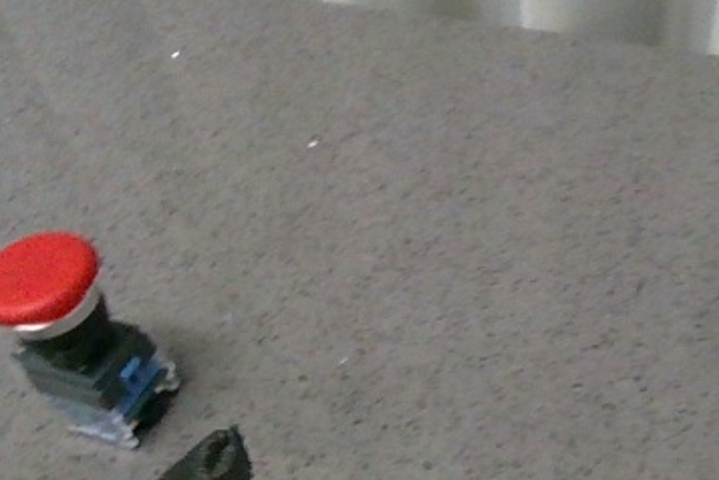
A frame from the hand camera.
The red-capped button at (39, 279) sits 0.213 m from the gripper's fingertips.
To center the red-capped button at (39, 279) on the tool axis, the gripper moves 0.145 m left and 0.062 m down.
